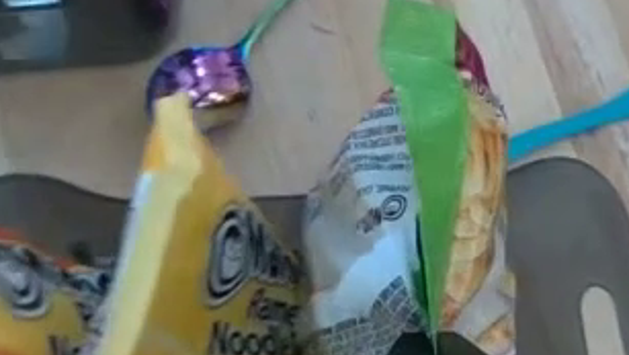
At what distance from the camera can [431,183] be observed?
0.104m

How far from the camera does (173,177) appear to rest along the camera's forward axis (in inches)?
4.68

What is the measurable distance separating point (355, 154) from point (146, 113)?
0.522 ft

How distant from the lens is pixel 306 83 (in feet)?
0.926

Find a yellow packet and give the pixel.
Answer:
[203, 345]

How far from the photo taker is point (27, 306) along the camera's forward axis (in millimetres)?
123

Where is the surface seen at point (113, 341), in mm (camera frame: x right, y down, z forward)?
(-33, 27, 109)

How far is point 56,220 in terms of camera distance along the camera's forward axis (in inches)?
9.59

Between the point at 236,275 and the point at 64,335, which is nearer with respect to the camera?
the point at 64,335

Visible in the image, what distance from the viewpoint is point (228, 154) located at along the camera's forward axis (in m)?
0.266

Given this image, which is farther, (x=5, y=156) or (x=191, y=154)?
(x=5, y=156)

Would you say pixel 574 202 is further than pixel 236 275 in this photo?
Yes

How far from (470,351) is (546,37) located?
255 mm

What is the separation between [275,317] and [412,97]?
0.074m

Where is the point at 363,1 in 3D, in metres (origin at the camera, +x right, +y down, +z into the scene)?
(0.022, -0.077, 0.300)

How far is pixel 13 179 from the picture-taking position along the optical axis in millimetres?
247

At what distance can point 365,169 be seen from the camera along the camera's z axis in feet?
0.392

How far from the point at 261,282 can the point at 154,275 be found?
0.046m
